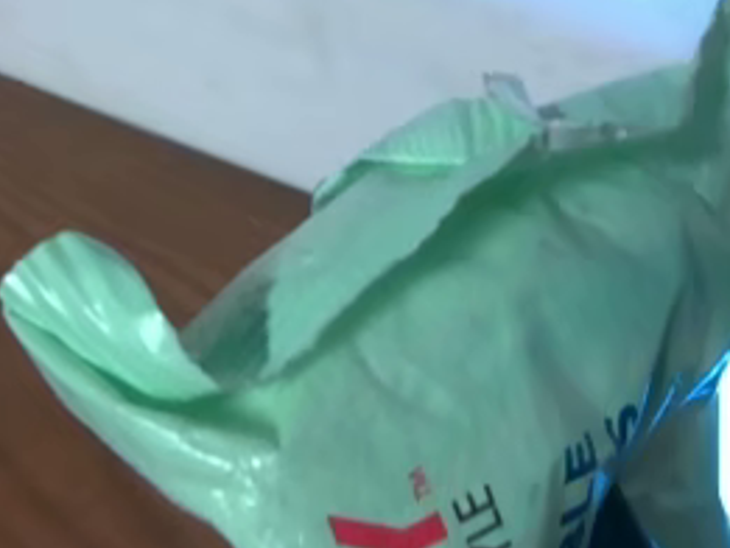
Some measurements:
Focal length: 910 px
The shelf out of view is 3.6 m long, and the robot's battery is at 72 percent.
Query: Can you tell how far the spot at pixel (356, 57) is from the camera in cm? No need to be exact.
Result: 26 cm
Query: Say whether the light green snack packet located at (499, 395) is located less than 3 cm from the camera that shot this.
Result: no
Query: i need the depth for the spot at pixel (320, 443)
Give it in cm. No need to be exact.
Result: 7 cm
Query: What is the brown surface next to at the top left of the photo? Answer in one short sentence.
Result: The brown surface is next to a white, wall-like surface.
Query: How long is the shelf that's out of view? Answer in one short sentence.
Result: The shelf is 3.6 m long.
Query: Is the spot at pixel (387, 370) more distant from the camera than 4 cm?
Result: yes
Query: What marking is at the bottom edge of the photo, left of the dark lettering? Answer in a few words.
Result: Part of a large red letter
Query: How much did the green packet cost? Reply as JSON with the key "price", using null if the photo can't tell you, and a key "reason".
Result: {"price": null, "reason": "The photo doesn't show what the packet cost."}
